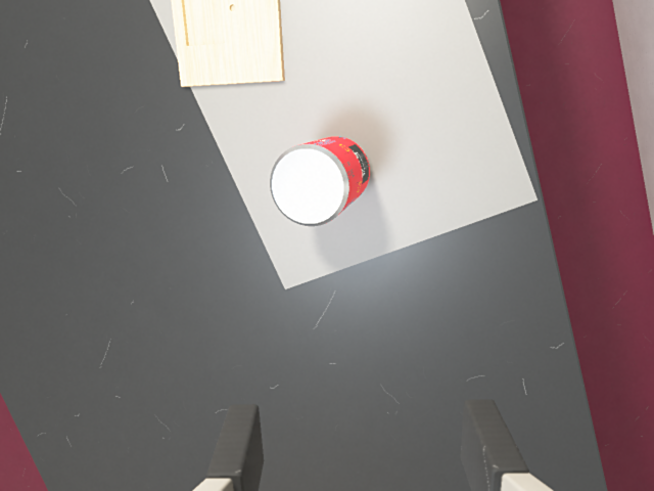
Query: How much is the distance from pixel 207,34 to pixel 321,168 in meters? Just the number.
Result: 0.229
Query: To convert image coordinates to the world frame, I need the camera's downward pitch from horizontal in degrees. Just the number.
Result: 68
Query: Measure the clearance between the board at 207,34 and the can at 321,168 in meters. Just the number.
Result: 0.074
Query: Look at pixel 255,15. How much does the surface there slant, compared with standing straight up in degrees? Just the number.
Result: 90
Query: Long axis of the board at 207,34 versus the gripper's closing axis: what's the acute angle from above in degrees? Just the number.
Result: 90
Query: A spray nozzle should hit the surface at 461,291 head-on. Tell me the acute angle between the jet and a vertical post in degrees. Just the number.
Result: 0
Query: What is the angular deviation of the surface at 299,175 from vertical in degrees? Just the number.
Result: 90
